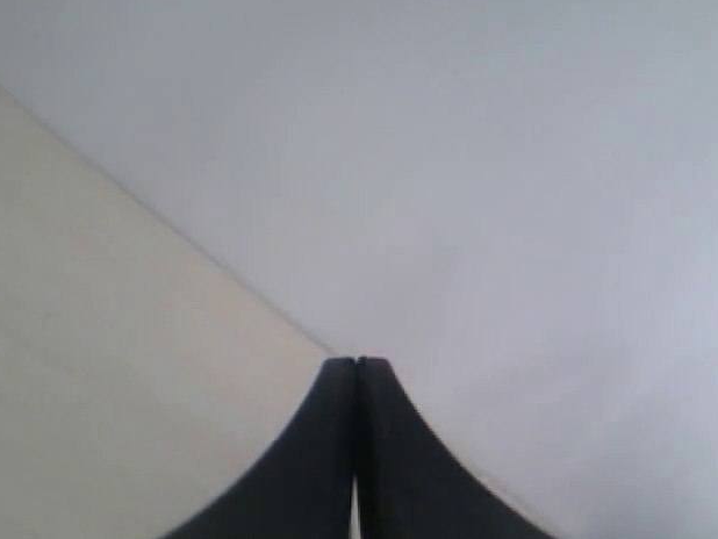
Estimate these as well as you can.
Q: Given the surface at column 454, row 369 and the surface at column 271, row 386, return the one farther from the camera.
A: The surface at column 454, row 369.
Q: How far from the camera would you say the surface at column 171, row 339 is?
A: Its depth is about 53.6 centimeters.
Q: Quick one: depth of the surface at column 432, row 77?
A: Depth: 61.7 centimeters.
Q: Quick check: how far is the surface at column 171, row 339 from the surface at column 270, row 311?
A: Somewhere around 20.5 centimeters.
